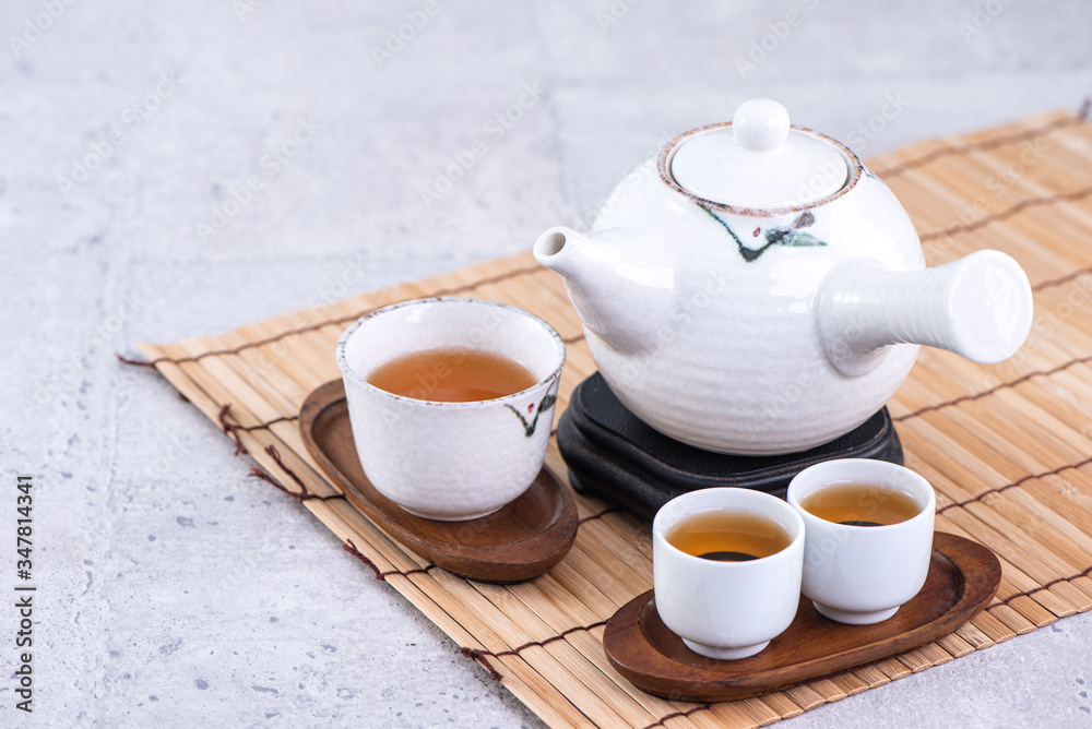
Query: what is distance of the black teapot stand to the camera
In cm, please. Answer in JSON.
Result: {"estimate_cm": 70.3}
Query: Let me know the depth of the teapot lid. In cm, please. Answer in JSON.
Result: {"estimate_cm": 67.5}
Query: What distance is the small white teacup @ x=451, y=431 from the camera at? In cm, please. Answer in JSON.
Result: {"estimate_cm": 67.0}
Query: Measure how far the oval wooden tray @ x=803, y=636 and the rim of teacup @ x=449, y=300 are from each other. In cm, please. Answer in JSON.
Result: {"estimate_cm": 18.5}
Query: For my depth test, please say which of the surface at x=1053, y=421 and the oval wooden tray @ x=803, y=636 is the farther object. Answer in JSON.
Result: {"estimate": "surface at x=1053, y=421"}
